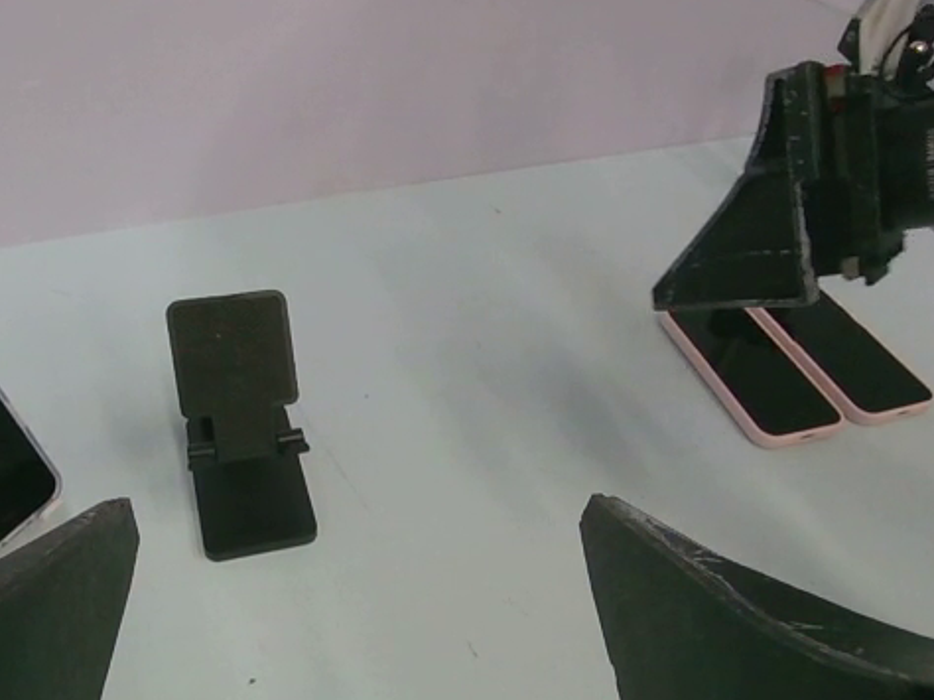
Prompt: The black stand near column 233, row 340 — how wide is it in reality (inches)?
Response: Approximately 2.3 inches.

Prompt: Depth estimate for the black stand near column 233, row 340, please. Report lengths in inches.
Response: Approximately 17.0 inches.

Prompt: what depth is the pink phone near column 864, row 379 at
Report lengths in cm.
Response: I'd estimate 58.9 centimeters.

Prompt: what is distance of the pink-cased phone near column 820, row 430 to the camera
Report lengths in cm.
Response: Roughly 55.4 centimeters from the viewpoint.

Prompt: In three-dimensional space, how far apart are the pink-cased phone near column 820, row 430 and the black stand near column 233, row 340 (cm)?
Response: 42.5 centimeters

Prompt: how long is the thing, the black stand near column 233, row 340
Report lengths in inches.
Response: close to 6.1 inches

